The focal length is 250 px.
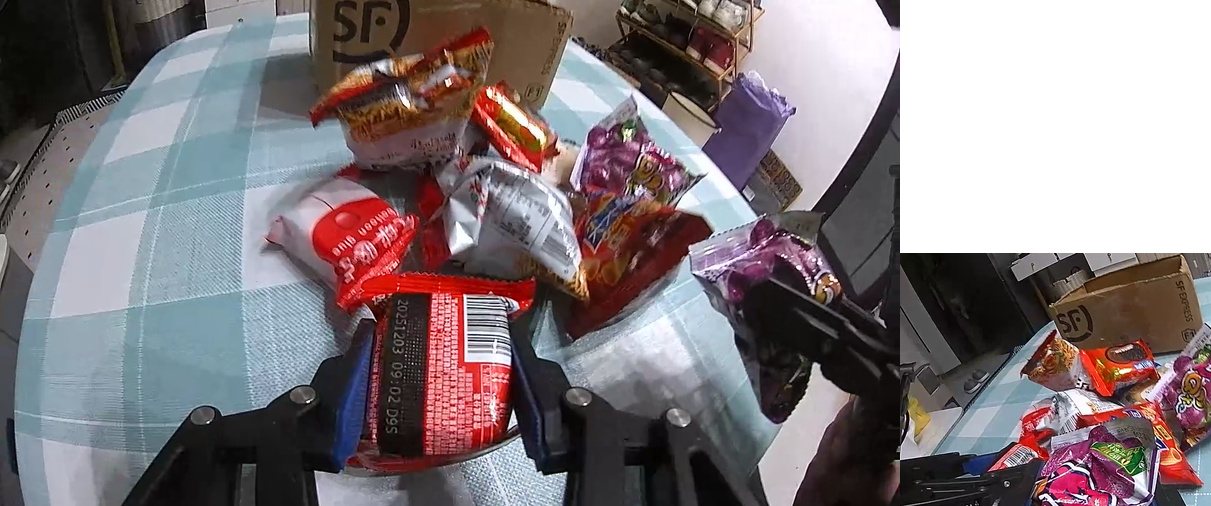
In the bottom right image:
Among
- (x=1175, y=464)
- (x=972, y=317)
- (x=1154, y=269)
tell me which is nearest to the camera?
(x=1175, y=464)

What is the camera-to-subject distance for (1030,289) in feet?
8.374

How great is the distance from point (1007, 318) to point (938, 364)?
1.558m

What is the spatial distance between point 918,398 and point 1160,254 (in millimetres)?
1938

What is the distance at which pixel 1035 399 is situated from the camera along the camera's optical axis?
15.49 inches

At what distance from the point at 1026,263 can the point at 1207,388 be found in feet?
7.446

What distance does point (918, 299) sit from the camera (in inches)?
112.37

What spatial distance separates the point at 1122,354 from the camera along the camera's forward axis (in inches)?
10.01

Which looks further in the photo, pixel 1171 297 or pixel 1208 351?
pixel 1171 297

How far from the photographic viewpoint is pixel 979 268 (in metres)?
2.350

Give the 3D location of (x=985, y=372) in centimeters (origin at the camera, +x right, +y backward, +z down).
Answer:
(-73.1, -249.9, -8.1)

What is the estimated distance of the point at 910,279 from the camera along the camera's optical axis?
9.080 ft

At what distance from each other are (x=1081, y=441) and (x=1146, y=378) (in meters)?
0.158

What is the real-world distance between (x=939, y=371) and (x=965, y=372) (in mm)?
787

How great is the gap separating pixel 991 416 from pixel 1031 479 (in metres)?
0.348

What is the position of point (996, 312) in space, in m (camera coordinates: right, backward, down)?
(-0.672, -2.639, -0.753)

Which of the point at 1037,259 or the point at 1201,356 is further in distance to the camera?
the point at 1037,259

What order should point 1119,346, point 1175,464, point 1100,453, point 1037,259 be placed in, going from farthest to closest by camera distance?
point 1037,259 → point 1119,346 → point 1175,464 → point 1100,453

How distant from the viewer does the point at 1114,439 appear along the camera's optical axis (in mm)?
104

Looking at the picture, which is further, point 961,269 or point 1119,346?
point 961,269

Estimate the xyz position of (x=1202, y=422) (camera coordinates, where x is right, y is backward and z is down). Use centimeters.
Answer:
(11.4, -16.6, 3.1)

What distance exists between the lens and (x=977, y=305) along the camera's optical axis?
268.9 centimetres

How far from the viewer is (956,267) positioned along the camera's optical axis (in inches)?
96.17
